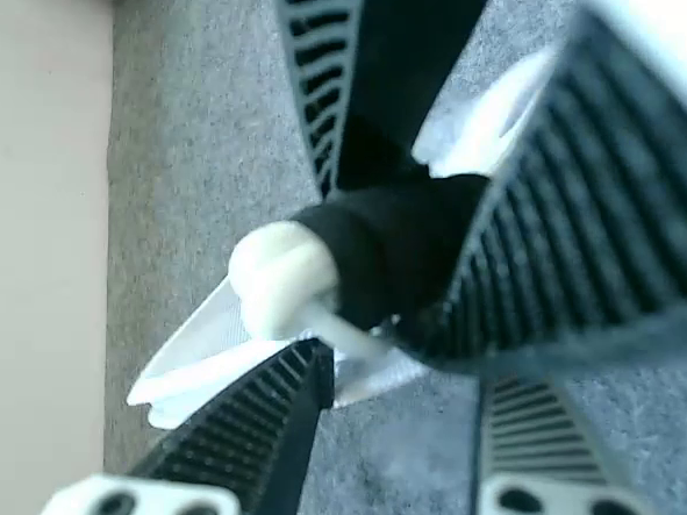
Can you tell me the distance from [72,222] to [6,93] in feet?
0.41

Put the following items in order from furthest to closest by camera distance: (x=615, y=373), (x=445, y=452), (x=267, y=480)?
(x=445, y=452) → (x=615, y=373) → (x=267, y=480)

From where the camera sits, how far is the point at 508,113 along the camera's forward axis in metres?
0.23

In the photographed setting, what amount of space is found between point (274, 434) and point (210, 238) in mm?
315

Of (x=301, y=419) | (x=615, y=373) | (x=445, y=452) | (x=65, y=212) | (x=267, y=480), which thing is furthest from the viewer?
(x=65, y=212)

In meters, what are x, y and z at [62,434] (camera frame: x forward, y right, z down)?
(0.454, -0.240, 0.151)

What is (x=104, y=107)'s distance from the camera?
53.4cm

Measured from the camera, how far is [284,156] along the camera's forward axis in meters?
0.35

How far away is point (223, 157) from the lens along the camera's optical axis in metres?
0.40

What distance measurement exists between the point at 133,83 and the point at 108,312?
226mm

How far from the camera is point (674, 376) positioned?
0.18 metres

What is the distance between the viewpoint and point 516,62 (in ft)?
0.78

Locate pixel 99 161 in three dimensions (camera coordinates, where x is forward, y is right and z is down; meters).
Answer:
(0.522, -0.240, -0.095)

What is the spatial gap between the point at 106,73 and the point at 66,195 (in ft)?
0.46

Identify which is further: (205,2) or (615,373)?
(205,2)

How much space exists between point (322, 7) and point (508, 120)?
15.8 centimetres

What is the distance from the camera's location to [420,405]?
9.87 inches

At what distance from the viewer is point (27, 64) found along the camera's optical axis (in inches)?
19.18

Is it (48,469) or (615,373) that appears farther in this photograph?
(48,469)

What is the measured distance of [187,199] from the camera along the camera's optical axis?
1.403 ft

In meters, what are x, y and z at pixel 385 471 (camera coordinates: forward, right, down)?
(0.261, 0.021, 0.106)

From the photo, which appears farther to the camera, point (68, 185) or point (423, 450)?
point (68, 185)

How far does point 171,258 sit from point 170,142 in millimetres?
103
